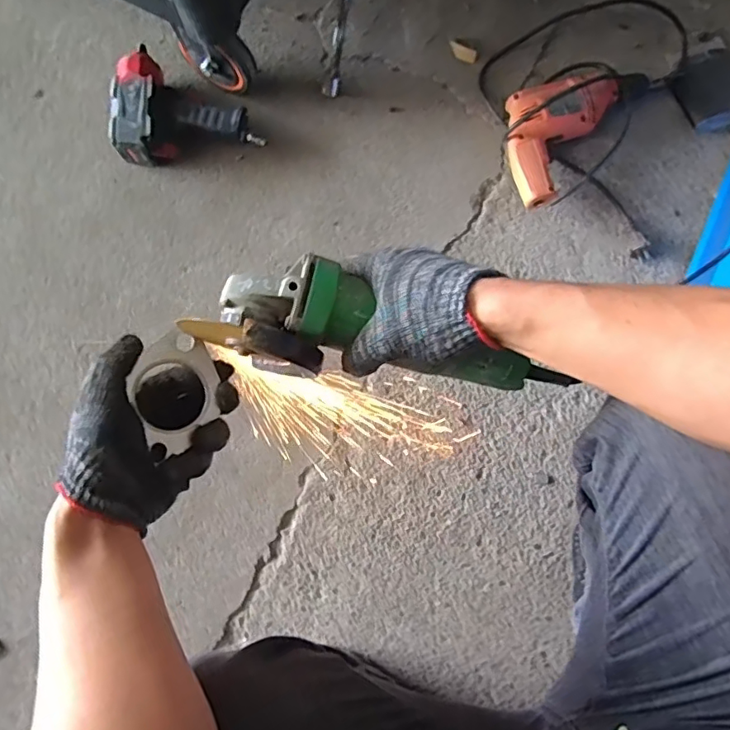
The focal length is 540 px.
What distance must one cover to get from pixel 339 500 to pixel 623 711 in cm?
40.3

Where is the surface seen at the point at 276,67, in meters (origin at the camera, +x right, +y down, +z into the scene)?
(-0.139, -0.465, 0.843)

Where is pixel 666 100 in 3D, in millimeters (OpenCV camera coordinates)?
(459, -403, 822)

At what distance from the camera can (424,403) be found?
0.762 m

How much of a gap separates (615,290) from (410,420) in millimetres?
443

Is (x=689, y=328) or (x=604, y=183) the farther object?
(x=604, y=183)

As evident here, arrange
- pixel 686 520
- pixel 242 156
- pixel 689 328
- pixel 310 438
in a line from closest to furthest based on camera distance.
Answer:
1. pixel 689 328
2. pixel 686 520
3. pixel 310 438
4. pixel 242 156

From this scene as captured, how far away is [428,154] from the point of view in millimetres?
829

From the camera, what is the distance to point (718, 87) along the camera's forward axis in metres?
0.800

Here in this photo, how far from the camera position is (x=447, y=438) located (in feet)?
2.469

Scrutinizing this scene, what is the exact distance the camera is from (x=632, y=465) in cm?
39.7

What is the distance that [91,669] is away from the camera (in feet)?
0.928

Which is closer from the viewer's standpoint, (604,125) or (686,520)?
(686,520)

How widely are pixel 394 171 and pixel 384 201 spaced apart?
0.062 meters

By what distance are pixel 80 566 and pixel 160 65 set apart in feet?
2.647

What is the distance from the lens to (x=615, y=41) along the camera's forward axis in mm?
853

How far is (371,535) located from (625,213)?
1.953 feet

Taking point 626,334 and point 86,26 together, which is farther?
point 86,26

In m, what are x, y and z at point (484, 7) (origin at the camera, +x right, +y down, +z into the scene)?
(0.190, -0.569, 0.859)

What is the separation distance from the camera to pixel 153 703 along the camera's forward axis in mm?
277

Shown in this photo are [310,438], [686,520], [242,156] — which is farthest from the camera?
[242,156]

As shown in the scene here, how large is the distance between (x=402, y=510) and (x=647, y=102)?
70.4 cm

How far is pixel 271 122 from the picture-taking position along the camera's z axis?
0.830 meters
